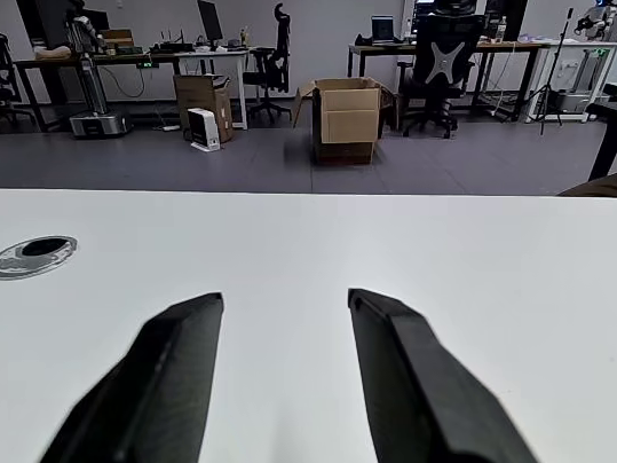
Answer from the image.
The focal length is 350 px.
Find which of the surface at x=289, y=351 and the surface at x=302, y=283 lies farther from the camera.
The surface at x=302, y=283 is further.
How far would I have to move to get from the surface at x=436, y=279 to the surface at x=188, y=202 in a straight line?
I'd say 25.9 centimeters.
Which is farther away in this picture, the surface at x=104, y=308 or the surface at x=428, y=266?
The surface at x=428, y=266 is farther.
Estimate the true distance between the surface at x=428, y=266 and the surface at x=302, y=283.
Straight line: 10.0 centimeters.
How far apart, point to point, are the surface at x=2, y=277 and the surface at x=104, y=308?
I'd say 10.6 centimeters.
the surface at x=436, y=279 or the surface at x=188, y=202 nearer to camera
The surface at x=436, y=279, by the look of it.
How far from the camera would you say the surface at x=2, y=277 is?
26.2 centimeters.
